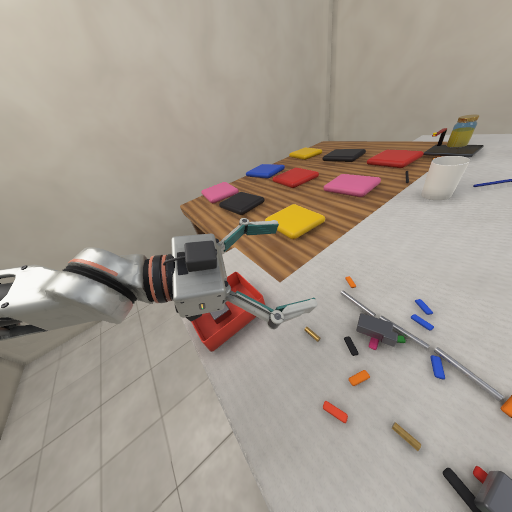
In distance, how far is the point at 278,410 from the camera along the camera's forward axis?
348mm

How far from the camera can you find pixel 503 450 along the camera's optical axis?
0.863ft

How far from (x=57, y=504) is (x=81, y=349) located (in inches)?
34.01

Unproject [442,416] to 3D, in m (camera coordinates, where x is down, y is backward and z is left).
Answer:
(0.257, -0.299, -0.298)

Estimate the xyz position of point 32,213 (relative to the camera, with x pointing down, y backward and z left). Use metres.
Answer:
(-0.257, -1.132, 1.352)

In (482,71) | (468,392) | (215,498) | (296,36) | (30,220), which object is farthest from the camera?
(296,36)

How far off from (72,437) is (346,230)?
1.762 metres

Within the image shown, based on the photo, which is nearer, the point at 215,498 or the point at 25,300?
the point at 25,300

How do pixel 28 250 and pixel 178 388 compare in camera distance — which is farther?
pixel 28 250

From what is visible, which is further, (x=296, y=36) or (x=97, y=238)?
(x=296, y=36)

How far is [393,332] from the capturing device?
0.375m

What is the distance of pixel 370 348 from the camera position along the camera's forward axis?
1.287ft

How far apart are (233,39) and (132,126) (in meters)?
0.957

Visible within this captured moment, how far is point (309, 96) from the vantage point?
187.9 centimetres

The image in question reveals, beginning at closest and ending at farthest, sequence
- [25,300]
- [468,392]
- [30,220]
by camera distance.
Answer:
[25,300]
[468,392]
[30,220]

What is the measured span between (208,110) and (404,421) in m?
1.881

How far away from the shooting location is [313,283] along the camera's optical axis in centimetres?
54.9

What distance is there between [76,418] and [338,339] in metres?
1.600

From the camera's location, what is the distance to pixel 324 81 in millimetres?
1904

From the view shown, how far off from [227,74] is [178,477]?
2412 mm

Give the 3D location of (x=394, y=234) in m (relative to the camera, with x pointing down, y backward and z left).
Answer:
(-0.073, -0.632, -0.468)

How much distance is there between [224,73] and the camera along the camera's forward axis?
1.388m

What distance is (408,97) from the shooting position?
1.551 metres
